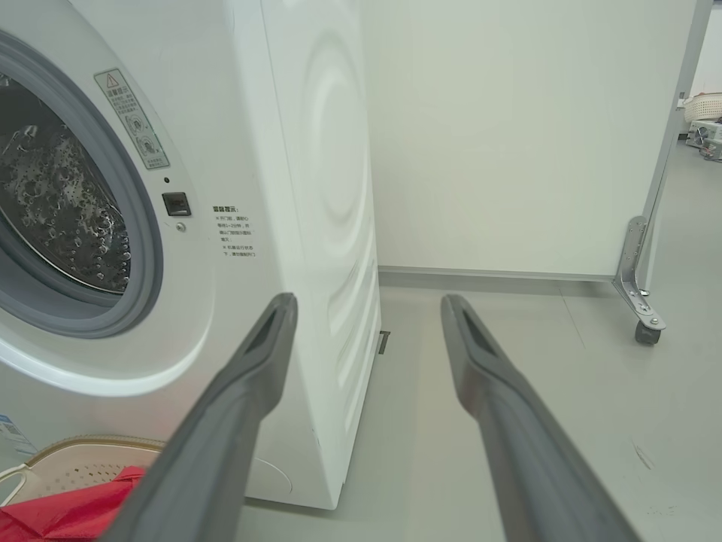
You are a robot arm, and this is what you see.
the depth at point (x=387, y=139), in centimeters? 90.2 centimeters.
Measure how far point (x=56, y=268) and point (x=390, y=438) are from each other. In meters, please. That's roughly 0.612 meters.
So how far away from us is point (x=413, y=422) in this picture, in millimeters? Its depth is about 688 millimeters.
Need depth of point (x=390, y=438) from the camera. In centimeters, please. Close to 65.9 centimeters.
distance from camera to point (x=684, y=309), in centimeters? Estimated at 93.1 centimeters.
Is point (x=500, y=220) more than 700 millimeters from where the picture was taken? yes
